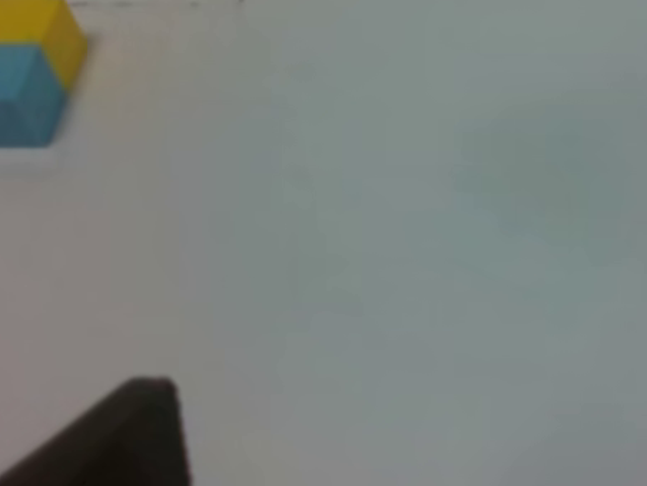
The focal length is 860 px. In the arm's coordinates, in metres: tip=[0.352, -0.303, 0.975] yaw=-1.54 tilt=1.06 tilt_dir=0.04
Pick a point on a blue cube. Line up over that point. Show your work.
Blue cube: at (22, 101)
Spot straight below the gripper: below the picture
Offset right in the picture ≈ -0.190 m
Offset up in the picture ≈ 0.215 m
Picture right, in the arm's axes = (cos(yaw), sin(yaw)) = (cos(-1.54), sin(-1.54)) = (0.031, -1.000)
Picture up, in the arm's axes = (-sin(yaw), cos(yaw)) = (1.000, 0.031)
Move = offset right × picture right + offset up × picture up = -0.190 × (0.031, -1.000) + 0.215 × (1.000, 0.031) = (0.209, 0.197) m
Target = tip + move = (0.352, -0.303) + (0.209, 0.197) = (0.561, -0.106) m
Length of the move = √(0.209² + 0.197²) = 0.287 m
Lined up before the move (within 0.02 m)? 0.287 ≥ 0.02, so no
